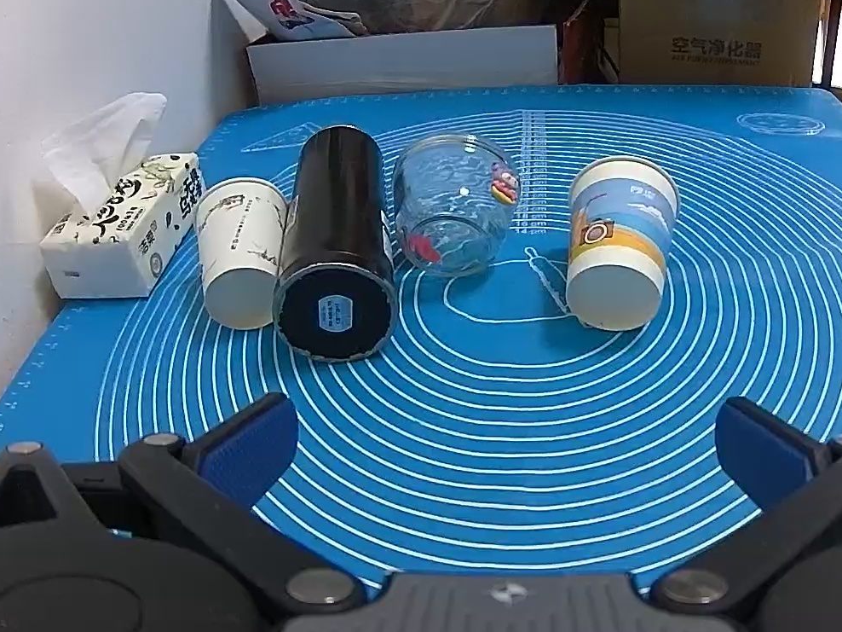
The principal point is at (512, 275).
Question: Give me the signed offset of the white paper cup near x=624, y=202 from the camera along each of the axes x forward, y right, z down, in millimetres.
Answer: [348, 63, -26]

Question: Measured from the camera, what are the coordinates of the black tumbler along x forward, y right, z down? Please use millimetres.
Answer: [321, -90, 23]

